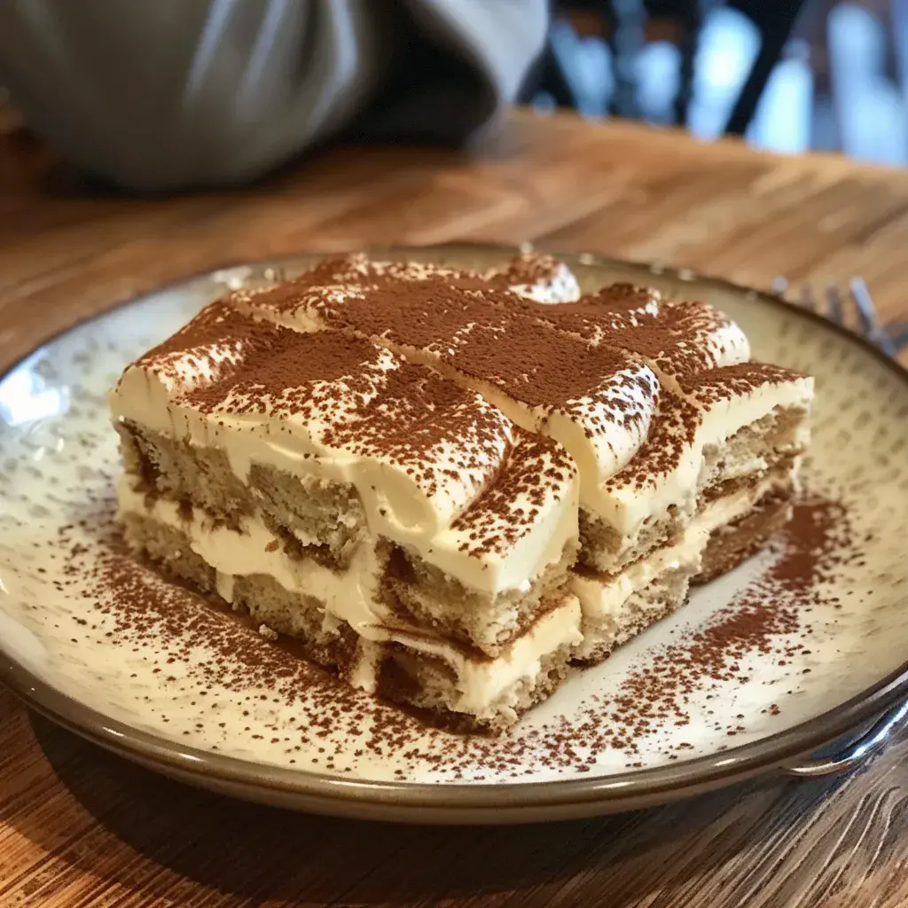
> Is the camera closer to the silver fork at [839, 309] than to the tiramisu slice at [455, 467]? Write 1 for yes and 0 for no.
0
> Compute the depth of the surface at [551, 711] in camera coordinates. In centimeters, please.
26.5 cm.
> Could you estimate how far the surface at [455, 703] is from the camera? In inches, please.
10.3 in.
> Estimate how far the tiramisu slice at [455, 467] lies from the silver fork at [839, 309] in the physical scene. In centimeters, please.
15.6 cm.
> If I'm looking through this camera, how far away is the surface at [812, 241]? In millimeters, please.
427 mm.
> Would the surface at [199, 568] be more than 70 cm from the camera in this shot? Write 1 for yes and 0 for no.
0
